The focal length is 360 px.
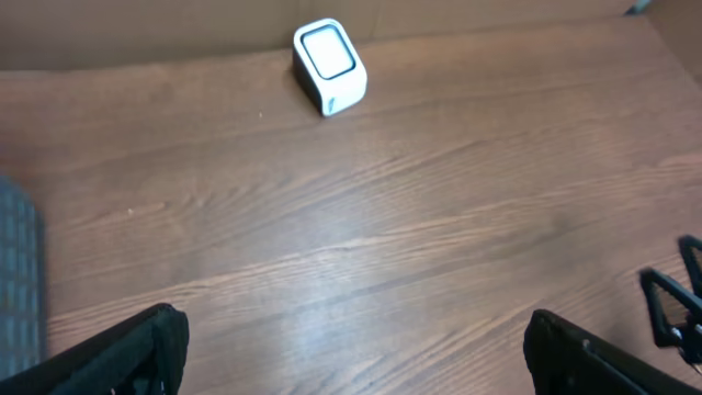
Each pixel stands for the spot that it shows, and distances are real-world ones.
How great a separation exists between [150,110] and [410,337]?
52.2 cm

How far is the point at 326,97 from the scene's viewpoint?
559mm

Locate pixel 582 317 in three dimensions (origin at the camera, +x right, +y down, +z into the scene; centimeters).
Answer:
(35.9, 18.5, 54.9)

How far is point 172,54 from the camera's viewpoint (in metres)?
0.603

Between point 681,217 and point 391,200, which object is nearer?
point 391,200

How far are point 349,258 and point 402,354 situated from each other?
149mm

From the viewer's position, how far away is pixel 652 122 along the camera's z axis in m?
0.741

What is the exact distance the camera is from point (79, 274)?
45.2 cm

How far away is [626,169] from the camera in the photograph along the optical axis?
67.8 cm

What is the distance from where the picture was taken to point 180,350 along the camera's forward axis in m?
0.098

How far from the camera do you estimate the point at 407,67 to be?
681 mm

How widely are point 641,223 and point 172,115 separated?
2.713ft

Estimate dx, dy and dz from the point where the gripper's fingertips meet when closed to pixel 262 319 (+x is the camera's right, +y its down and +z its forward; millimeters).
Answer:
(-117, 127, 375)

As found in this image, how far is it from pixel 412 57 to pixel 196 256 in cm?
52.6

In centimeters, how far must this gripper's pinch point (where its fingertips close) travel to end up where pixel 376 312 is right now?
42.4

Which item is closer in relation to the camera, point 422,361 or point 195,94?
point 422,361

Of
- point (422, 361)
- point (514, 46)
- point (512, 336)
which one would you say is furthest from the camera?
point (514, 46)

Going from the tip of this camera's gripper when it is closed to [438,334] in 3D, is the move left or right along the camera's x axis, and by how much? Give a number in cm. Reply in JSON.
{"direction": "right", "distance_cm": 12.2}

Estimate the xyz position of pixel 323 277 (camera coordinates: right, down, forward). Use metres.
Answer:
(-0.041, 0.111, 0.505)

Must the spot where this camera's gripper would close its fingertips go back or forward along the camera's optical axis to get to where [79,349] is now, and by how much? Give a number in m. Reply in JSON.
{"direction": "back", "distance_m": 0.028}

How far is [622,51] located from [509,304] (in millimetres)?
691

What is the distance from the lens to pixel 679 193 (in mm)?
678

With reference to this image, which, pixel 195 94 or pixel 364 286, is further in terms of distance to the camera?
pixel 195 94

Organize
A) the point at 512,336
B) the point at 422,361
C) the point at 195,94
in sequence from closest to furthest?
the point at 422,361, the point at 512,336, the point at 195,94

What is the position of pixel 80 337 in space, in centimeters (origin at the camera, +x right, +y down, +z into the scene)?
(-32.8, 16.8, 42.6)

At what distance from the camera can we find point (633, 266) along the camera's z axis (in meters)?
0.599

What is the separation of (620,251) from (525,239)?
17.7cm
